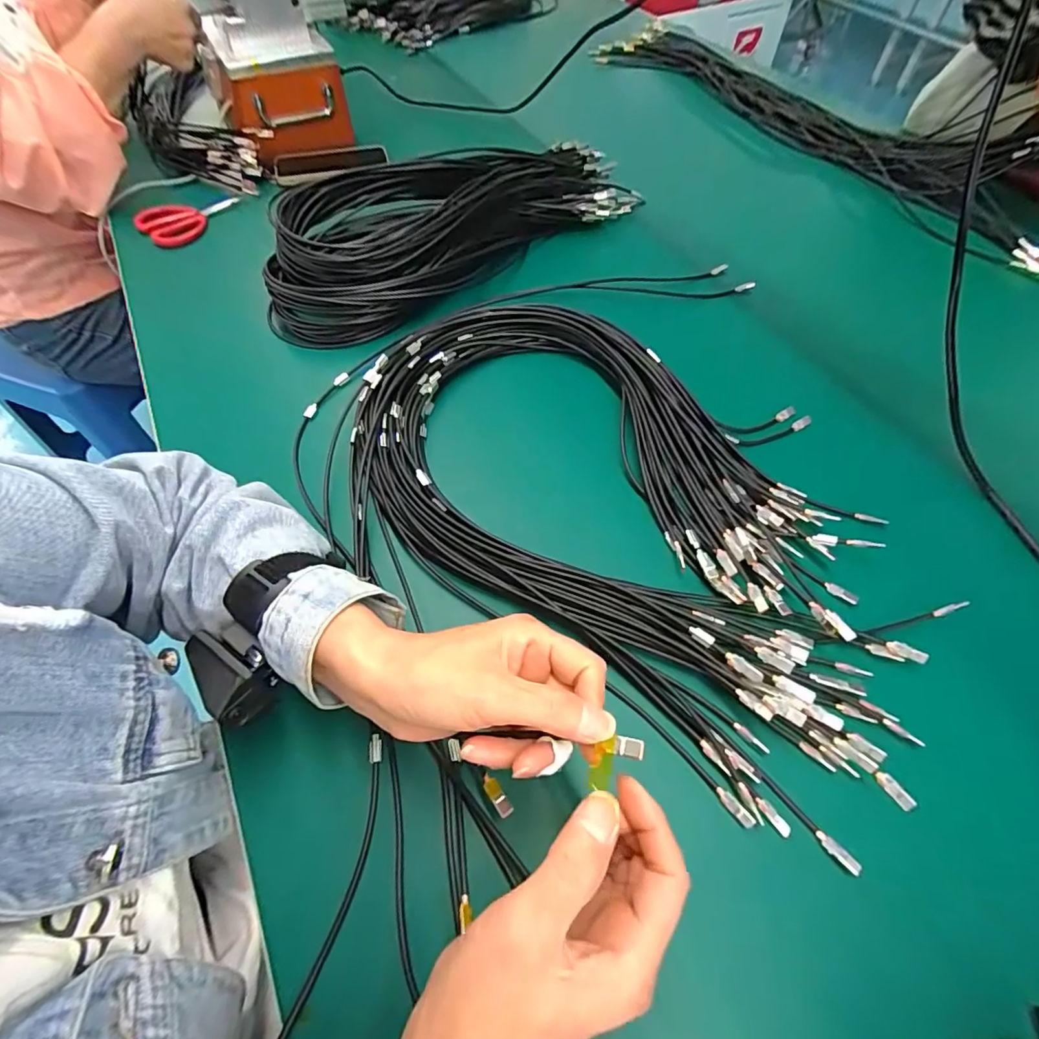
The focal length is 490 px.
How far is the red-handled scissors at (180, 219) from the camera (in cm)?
66.1
